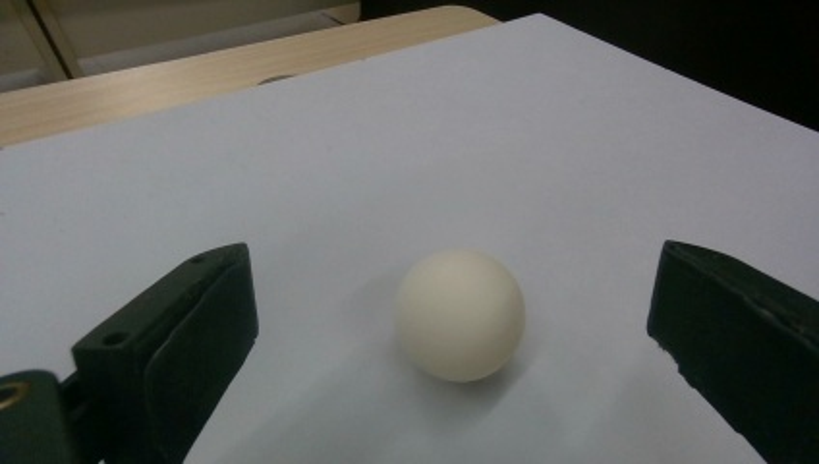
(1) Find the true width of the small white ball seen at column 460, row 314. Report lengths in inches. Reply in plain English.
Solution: Just about 1.4 in.
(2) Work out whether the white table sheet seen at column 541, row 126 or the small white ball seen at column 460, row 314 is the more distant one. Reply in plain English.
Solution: I think the white table sheet.
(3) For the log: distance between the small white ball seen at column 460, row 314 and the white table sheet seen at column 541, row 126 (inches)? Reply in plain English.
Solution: I'd say 6.6 in.
